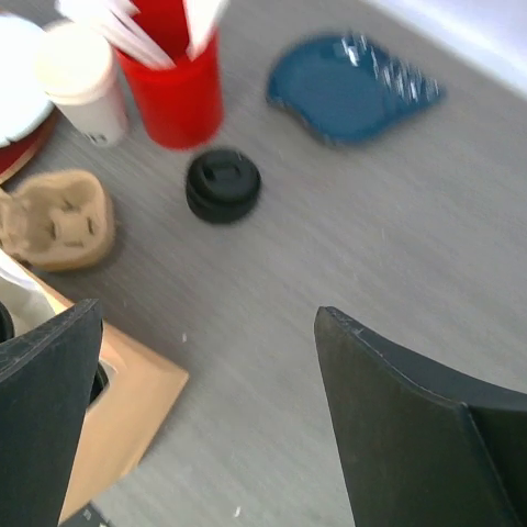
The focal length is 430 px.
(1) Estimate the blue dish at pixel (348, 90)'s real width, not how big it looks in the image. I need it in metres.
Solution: 0.165 metres
